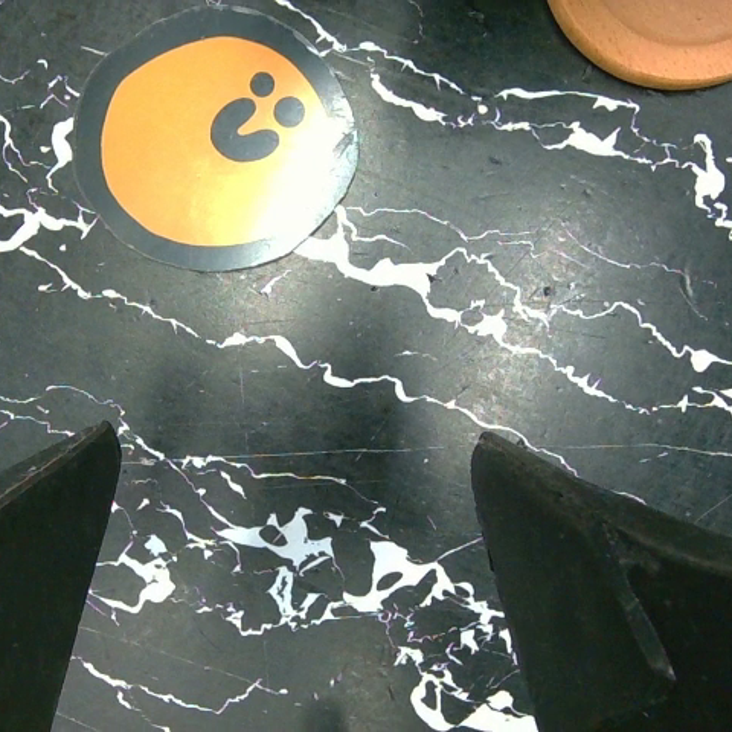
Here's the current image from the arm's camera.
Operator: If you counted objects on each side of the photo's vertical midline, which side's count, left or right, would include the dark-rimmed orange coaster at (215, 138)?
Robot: left
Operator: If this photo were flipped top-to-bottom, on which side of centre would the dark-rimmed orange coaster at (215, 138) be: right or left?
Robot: left
